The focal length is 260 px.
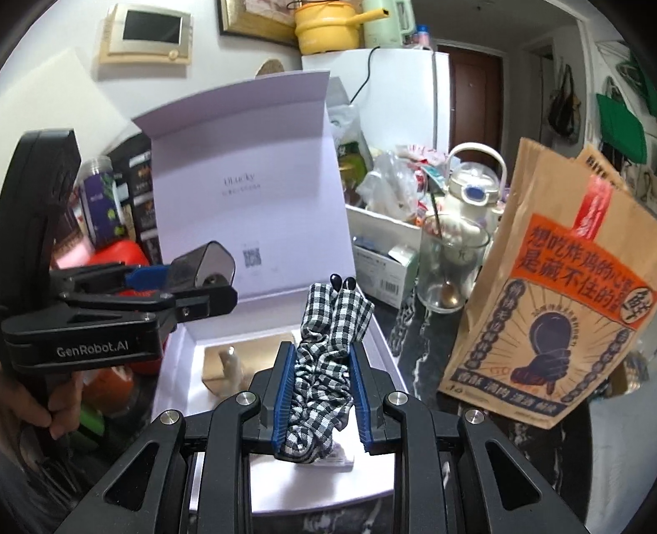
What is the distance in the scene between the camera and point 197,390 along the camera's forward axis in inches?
9.33

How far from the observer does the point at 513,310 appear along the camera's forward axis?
0.469 ft

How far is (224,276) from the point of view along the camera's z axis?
157 millimetres

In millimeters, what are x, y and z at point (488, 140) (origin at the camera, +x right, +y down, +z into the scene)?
(2168, -1753, 2678)

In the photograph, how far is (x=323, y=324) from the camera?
0.406ft

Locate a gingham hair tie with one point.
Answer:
[322,371]

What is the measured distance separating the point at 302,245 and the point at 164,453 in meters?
0.246

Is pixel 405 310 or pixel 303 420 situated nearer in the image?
pixel 303 420

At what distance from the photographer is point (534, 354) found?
143mm

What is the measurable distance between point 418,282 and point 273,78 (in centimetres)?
30.2

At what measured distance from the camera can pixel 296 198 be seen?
0.889 feet

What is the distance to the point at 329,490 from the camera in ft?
0.506

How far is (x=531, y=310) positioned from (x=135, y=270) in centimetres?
28.4

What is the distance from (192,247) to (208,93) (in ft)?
0.566

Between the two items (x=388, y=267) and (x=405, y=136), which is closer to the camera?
(x=388, y=267)

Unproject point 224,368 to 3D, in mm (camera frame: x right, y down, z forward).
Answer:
(-94, 90, 204)

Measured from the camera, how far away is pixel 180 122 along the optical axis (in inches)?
9.00

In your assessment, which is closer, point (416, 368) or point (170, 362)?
point (170, 362)
